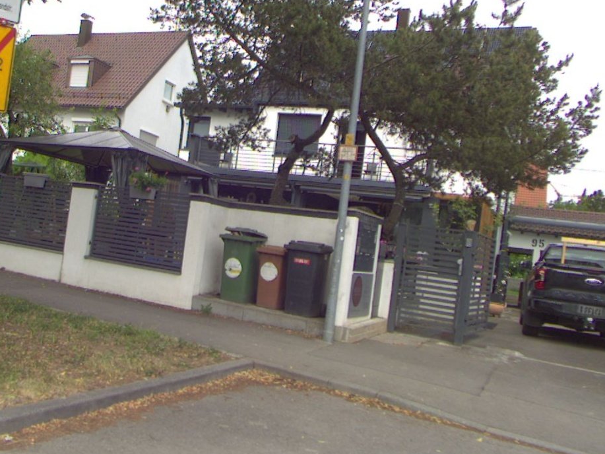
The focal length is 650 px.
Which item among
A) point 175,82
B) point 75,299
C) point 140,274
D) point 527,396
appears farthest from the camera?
point 175,82

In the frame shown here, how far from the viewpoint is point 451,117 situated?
924 cm

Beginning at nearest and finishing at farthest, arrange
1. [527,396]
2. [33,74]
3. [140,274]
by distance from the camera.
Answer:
1. [527,396]
2. [140,274]
3. [33,74]

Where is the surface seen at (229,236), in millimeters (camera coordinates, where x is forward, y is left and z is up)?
(9986, 1142, -139)

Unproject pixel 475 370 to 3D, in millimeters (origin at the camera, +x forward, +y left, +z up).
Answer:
(8426, -2068, -1688)

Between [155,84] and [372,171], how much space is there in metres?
16.3

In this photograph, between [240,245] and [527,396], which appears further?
[240,245]

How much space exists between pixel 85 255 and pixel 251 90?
162 inches

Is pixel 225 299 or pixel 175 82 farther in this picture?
pixel 175 82

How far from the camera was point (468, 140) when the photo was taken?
36.9 feet

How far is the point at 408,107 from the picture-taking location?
1040 centimetres

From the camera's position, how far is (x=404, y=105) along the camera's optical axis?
10553 mm

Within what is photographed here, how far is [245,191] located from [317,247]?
1336cm

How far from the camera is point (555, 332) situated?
14.9 metres

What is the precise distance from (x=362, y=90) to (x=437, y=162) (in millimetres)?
1518

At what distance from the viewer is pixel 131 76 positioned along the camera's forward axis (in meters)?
31.3

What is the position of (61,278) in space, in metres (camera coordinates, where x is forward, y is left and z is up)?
(11.03, 4.25, -0.89)

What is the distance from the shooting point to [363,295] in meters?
9.71

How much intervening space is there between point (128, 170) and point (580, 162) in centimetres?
790

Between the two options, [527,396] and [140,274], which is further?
[140,274]

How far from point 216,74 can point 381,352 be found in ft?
14.7

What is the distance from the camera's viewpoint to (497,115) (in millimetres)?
8863

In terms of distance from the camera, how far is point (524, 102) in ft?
32.1
